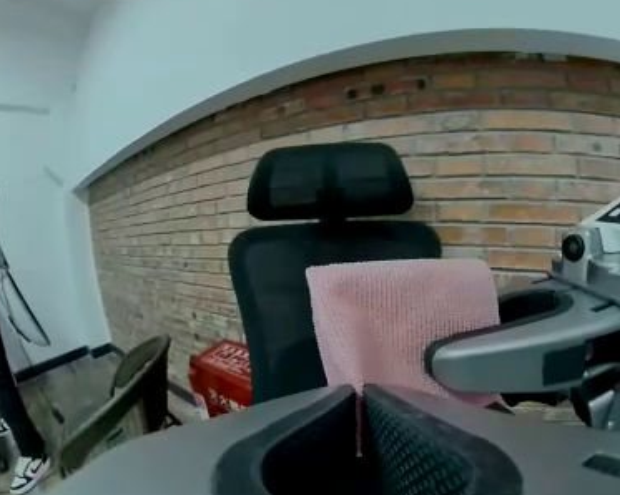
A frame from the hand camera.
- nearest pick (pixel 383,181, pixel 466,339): pixel 466,339
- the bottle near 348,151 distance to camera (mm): No bottle in view
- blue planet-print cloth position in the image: No blue planet-print cloth visible
